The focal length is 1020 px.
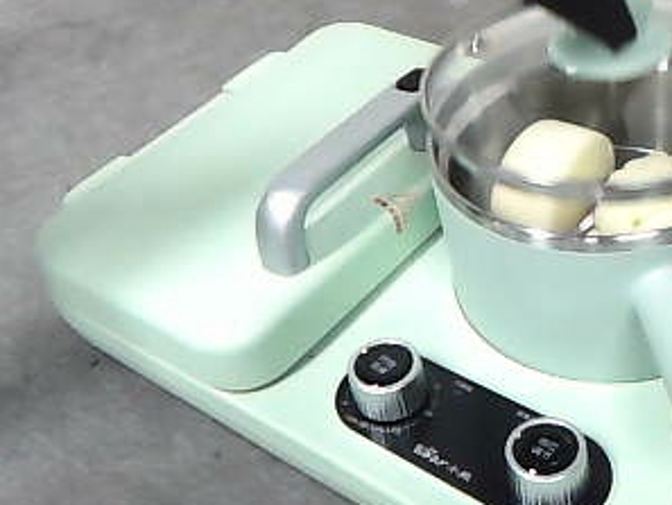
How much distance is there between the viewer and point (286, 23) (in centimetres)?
84.9

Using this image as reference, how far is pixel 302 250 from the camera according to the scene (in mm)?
477

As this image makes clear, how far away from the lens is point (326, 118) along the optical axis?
571 millimetres

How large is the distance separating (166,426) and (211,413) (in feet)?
0.171

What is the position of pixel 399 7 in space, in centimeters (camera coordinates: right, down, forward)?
(5.2, -19.8, 83.7)

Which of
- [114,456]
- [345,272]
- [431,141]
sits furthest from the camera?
[114,456]

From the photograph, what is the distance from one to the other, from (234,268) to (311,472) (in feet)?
0.339

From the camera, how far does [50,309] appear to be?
63.4 centimetres

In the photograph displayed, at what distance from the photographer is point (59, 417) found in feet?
1.852

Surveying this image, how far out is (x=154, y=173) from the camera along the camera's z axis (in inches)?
22.16

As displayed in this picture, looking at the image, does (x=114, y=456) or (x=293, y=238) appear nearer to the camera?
(x=293, y=238)

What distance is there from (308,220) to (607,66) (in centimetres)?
15.2

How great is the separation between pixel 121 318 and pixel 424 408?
0.156 metres

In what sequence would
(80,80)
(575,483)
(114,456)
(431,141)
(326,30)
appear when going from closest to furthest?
(575,483) → (431,141) → (114,456) → (326,30) → (80,80)

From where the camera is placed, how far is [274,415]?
463 mm

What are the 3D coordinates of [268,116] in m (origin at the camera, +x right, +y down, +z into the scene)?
(-0.037, -0.076, 0.584)

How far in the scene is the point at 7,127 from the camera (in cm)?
80.4

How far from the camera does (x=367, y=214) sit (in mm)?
502

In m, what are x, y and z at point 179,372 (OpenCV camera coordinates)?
(-0.074, 0.057, 0.494)

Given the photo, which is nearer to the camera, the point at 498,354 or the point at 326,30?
the point at 498,354

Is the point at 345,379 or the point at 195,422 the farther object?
the point at 195,422

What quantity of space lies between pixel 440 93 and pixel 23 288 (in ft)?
1.048

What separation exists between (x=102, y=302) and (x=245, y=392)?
86 mm
